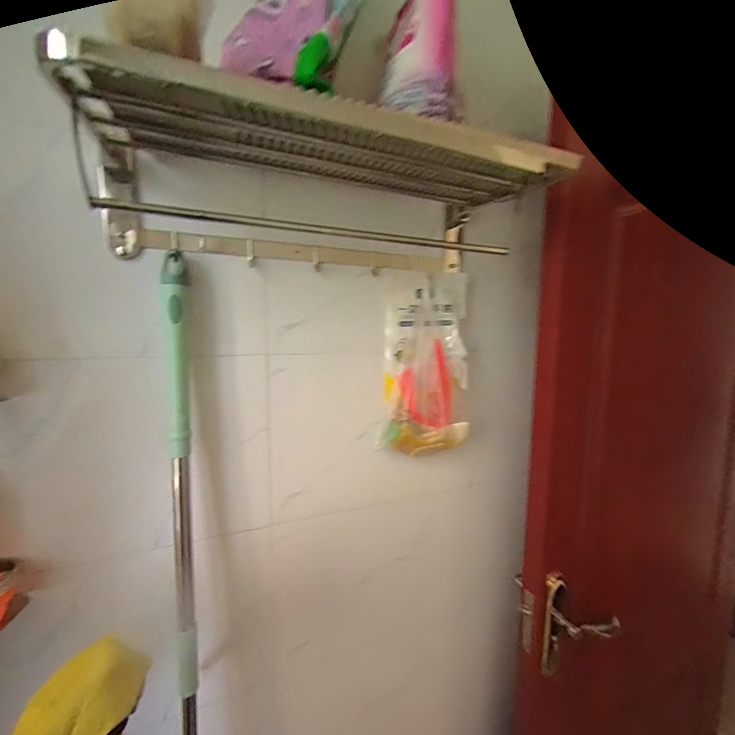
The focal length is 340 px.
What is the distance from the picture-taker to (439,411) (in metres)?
0.642

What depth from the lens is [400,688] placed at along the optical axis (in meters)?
0.740

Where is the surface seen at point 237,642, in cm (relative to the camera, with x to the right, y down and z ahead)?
(-22.5, 47.7, 59.8)

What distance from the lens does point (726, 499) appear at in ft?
2.868

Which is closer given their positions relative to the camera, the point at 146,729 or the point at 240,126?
the point at 240,126

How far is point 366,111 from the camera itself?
14.87 inches

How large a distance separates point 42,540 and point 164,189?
0.544m

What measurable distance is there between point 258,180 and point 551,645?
983mm

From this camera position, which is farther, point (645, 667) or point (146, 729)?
point (645, 667)

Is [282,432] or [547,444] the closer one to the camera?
[282,432]

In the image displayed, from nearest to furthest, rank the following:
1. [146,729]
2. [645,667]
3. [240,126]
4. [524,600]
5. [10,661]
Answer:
[240,126], [10,661], [146,729], [524,600], [645,667]

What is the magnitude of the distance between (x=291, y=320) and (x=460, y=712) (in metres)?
1.017

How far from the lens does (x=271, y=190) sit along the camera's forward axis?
56.2cm

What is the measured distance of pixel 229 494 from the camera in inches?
22.60

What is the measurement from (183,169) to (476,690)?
124.0cm

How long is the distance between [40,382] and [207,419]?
21.0 centimetres

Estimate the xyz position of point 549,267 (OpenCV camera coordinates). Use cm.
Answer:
(33.1, -18.2, 62.5)

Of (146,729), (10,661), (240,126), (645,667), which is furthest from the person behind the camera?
(645,667)

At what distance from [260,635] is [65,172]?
76.0cm

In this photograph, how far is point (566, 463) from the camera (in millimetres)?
665

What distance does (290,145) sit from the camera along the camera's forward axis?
0.427 meters

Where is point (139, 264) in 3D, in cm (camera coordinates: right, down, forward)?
(-33.7, -15.3, 51.0)

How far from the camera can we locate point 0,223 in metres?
0.450
